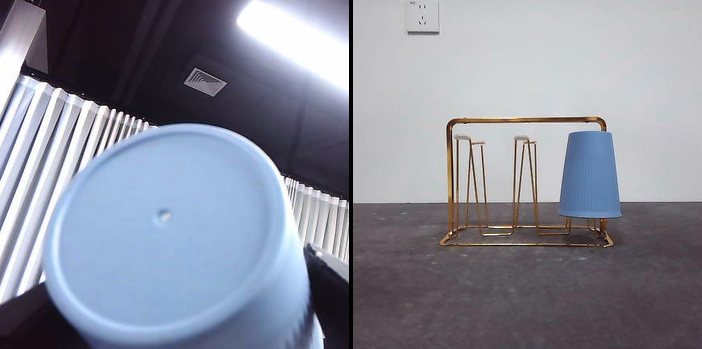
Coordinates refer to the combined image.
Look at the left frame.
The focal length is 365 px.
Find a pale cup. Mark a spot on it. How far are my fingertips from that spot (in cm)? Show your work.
Where the fingertips would meet: pixel (205, 257), depth ≈ 13.3 cm
Pale cup: pixel (168, 240), depth ≈ 8.5 cm
Ahead = object depth - fingertip depth = 8.5 - 13.3 = -4.8 cm
Right of the fingertips ≈ -0.9 cm
Down from the fingertips ≈ -1.4 cm
Distance = sqrt(ahead^2 + right^2 + down^2) = sqrt((-4.8)^2 + (-0.9)^2 + (-1.4)^2) = 5.1 cm
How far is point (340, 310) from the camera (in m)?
0.10
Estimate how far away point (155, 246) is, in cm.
8.5
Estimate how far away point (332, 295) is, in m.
0.11
